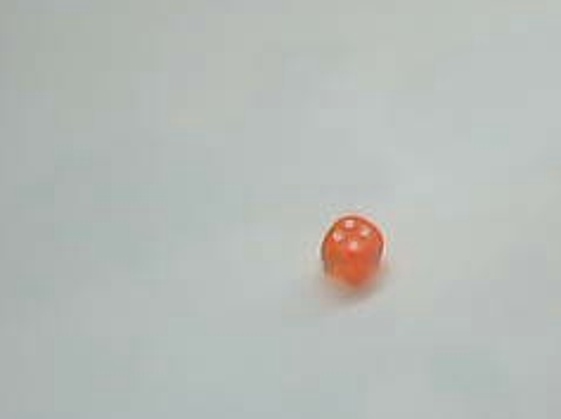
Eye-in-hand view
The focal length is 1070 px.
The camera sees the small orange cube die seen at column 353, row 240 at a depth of 25.8 cm.
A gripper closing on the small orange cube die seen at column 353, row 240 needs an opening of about 1.4 cm.
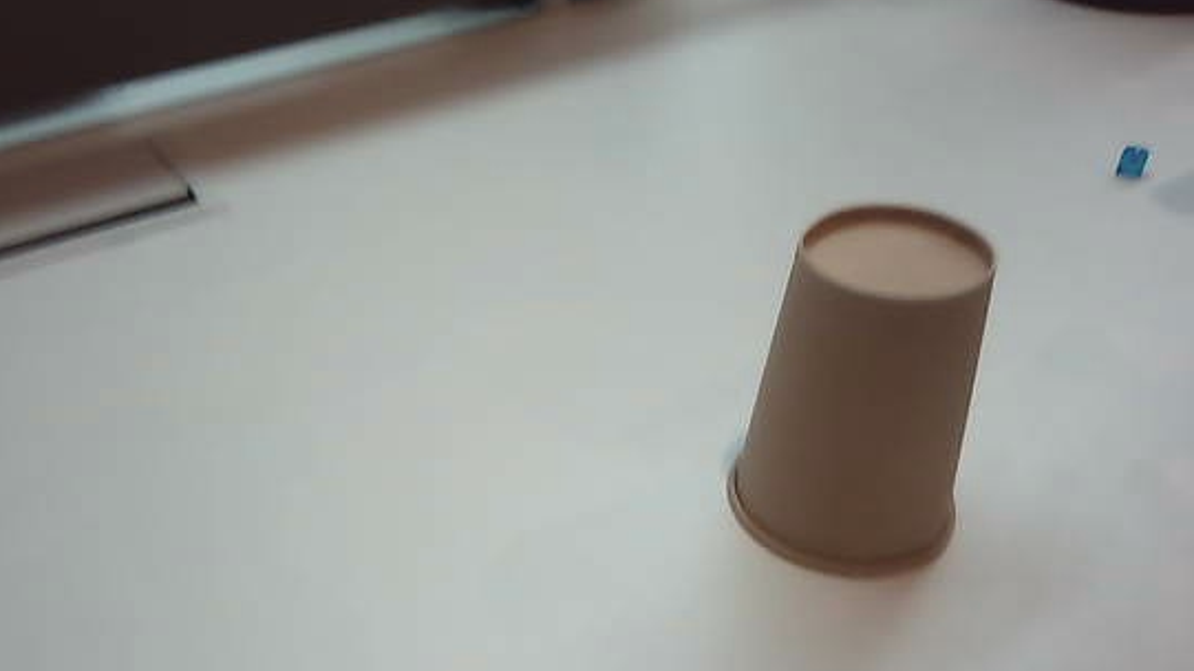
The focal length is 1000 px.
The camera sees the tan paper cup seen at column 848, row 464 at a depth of 29.2 cm.
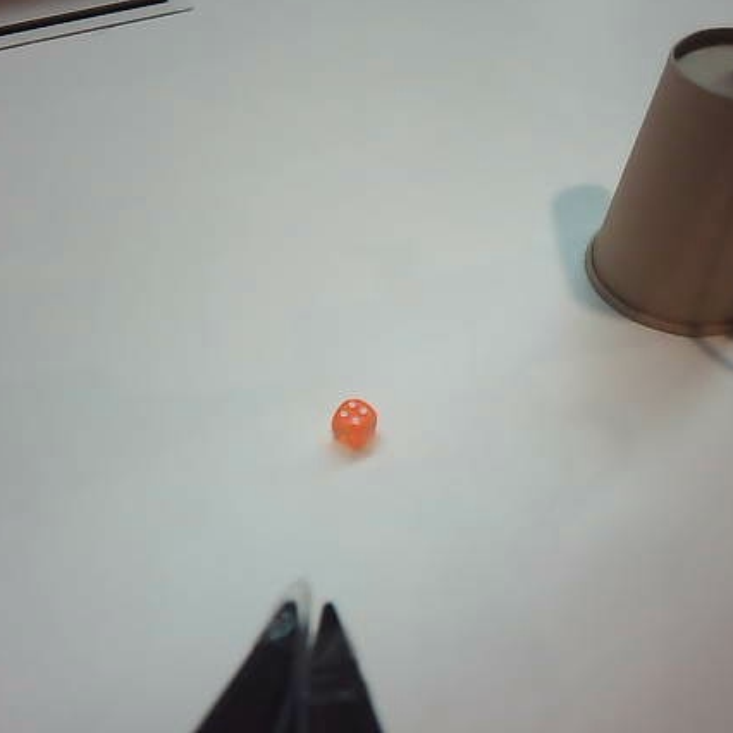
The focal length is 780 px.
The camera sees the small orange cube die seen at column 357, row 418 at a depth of 25.7 cm.
